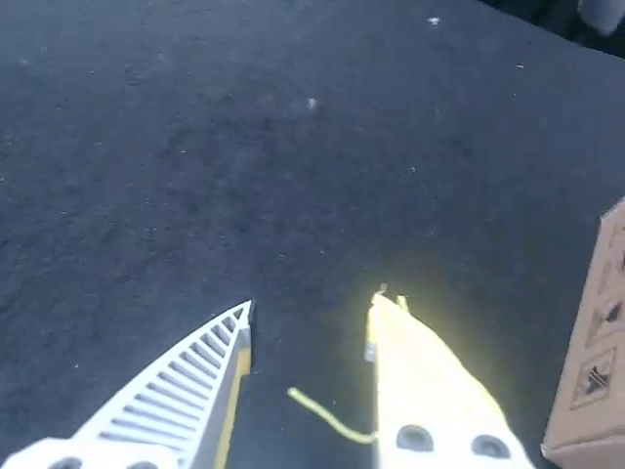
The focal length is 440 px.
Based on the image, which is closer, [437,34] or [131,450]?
[131,450]

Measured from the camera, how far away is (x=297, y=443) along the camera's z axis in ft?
0.573

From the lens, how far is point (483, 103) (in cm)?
29.8

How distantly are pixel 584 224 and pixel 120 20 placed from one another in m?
0.319

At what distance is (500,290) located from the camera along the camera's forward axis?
22.3 centimetres

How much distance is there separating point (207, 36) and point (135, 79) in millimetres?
63

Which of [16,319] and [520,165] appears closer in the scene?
[16,319]

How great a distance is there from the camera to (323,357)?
0.637ft

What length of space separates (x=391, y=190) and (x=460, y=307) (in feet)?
0.244

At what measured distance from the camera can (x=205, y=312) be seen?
0.199m

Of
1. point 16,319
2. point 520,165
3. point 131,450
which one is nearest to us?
point 131,450

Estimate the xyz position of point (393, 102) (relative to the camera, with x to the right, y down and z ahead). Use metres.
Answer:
(0.060, -0.083, 0.288)

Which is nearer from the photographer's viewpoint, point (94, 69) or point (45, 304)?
point (45, 304)

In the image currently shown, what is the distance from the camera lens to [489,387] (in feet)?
0.640

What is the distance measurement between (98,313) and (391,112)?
0.668ft

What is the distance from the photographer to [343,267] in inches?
8.69

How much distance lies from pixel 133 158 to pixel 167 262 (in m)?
0.068

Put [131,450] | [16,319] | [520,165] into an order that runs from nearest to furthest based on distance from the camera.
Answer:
[131,450] → [16,319] → [520,165]

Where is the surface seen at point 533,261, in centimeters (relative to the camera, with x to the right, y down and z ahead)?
(12.3, 1.7, 23.6)

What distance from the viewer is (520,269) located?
0.232 metres

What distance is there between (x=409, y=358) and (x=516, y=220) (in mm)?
180

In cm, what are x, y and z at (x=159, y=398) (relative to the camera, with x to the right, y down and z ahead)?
(-2.8, 3.3, 8.8)

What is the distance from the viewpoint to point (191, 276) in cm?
20.8
